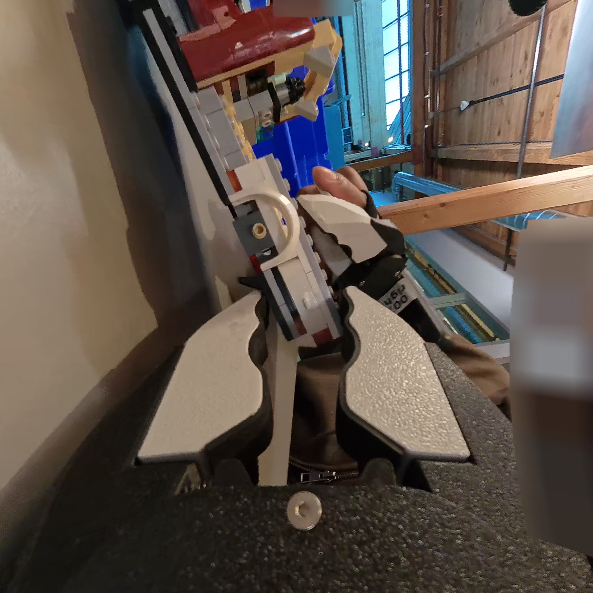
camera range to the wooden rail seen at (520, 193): 171.1 cm.
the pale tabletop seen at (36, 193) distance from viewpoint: 8.1 cm.
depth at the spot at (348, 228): 19.3 cm.
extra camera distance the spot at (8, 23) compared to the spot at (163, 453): 2.2 cm.
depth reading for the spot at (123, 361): 9.8 cm.
